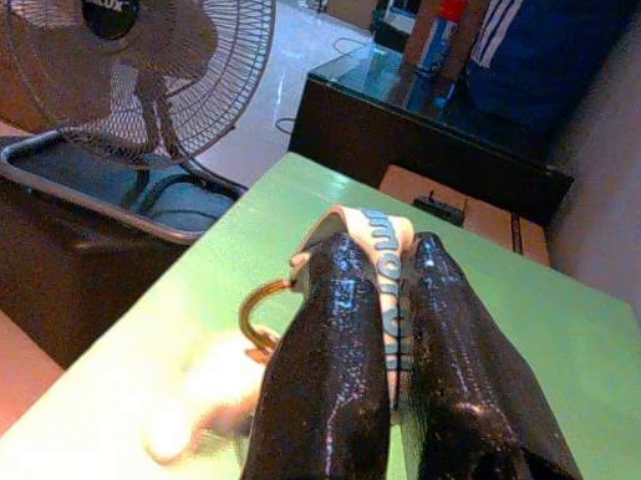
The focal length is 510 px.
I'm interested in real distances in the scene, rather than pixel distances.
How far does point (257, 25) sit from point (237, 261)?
39.1 centimetres

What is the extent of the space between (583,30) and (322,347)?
104.1cm

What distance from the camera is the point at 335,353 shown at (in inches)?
2.51

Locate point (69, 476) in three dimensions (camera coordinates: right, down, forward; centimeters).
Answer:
(-12.2, 11.6, 25.2)

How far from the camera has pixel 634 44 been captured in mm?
833

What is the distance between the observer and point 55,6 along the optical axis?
0.691 meters

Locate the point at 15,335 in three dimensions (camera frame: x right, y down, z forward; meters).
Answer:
(-0.529, 0.165, 0.895)

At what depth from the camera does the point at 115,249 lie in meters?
0.730

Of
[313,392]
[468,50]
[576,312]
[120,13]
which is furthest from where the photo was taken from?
[468,50]

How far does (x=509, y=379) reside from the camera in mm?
63

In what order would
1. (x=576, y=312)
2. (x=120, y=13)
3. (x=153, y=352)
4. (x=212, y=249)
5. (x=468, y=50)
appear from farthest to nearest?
(x=468, y=50) > (x=120, y=13) > (x=576, y=312) > (x=212, y=249) > (x=153, y=352)

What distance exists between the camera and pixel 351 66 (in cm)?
97.8

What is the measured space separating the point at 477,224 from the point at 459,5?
522 millimetres

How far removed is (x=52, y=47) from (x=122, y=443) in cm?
65.1

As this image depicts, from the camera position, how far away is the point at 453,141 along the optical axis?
2.780ft

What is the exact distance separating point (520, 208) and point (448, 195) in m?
0.135

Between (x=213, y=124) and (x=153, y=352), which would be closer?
(x=153, y=352)

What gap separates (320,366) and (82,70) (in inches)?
31.52

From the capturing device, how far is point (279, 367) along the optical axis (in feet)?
0.217

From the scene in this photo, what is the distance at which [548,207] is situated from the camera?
2.801 feet

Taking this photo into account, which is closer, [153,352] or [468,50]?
[153,352]

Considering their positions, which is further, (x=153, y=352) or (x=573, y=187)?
(x=573, y=187)

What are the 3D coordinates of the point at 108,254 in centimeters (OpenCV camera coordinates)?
(-30.2, 2.0, 72.9)
